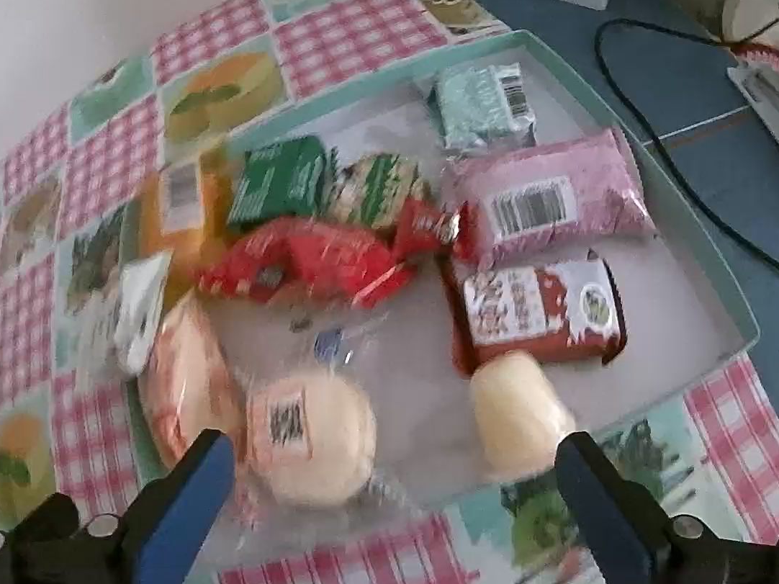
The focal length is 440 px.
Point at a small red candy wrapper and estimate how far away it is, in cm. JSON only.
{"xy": [320, 259], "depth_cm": 16.5}
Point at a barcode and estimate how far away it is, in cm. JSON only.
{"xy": [536, 207], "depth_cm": 18.2}
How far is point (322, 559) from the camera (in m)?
0.182
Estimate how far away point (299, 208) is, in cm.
20.7
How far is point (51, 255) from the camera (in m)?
0.306
